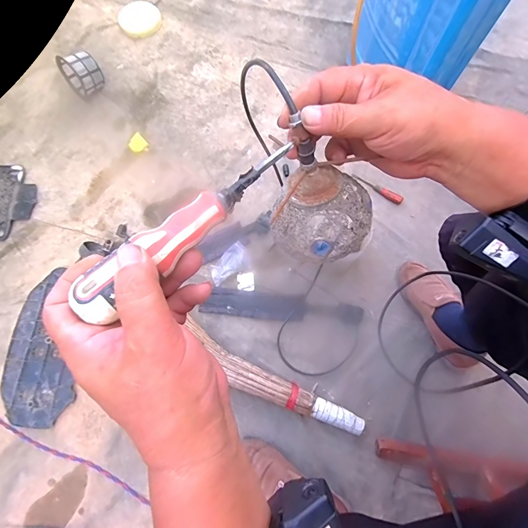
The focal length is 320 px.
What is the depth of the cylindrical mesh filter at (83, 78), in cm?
91.9
